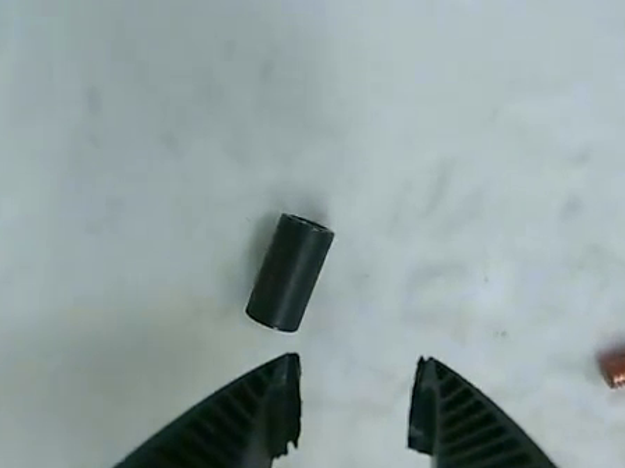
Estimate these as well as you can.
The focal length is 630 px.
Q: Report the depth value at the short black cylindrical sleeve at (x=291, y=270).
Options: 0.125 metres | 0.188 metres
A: 0.188 metres
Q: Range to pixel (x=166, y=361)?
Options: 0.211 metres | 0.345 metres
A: 0.211 metres
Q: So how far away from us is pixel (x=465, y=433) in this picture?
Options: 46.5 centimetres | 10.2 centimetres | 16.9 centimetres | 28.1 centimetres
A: 10.2 centimetres
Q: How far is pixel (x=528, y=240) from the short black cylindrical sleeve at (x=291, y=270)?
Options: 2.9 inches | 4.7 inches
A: 2.9 inches
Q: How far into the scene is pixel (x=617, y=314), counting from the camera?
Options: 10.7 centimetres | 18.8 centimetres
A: 18.8 centimetres
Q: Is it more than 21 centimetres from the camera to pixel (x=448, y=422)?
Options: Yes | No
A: No
